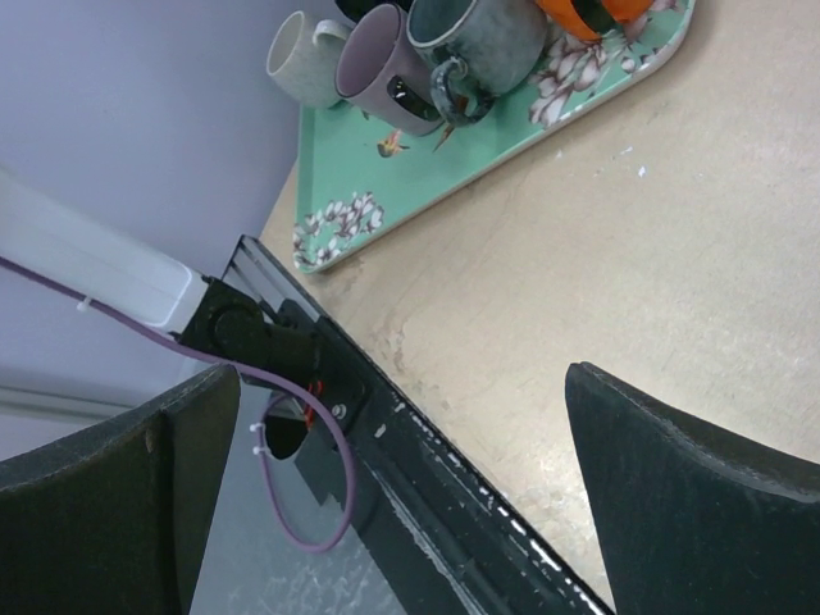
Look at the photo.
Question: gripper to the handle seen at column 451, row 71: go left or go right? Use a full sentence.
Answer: Relative to the gripper, the handle seen at column 451, row 71 is on the right.

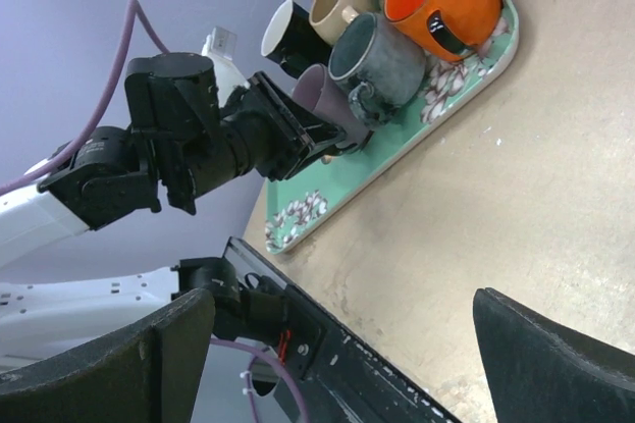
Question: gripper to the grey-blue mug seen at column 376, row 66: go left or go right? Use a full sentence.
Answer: Relative to the gripper, the grey-blue mug seen at column 376, row 66 is on the right.

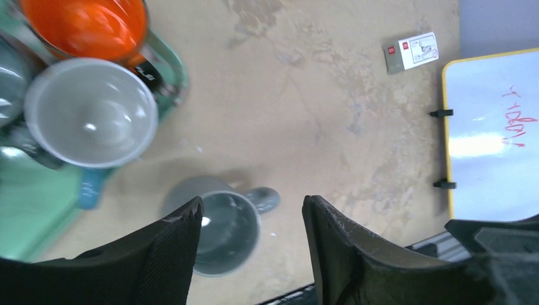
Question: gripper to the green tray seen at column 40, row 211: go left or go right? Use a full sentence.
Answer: Relative to the gripper, the green tray seen at column 40, row 211 is on the left.

